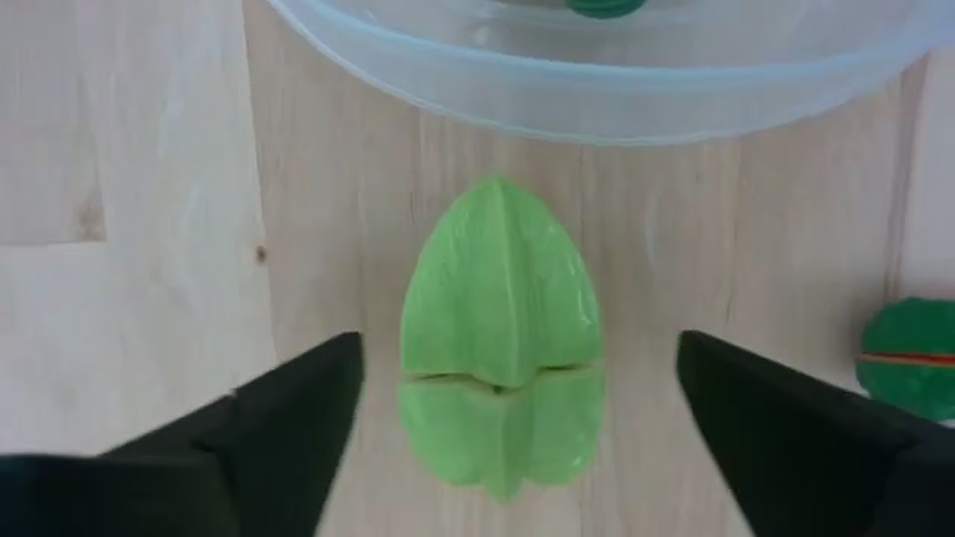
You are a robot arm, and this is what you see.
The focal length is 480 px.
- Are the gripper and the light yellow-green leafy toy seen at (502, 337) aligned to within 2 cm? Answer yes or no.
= Yes.
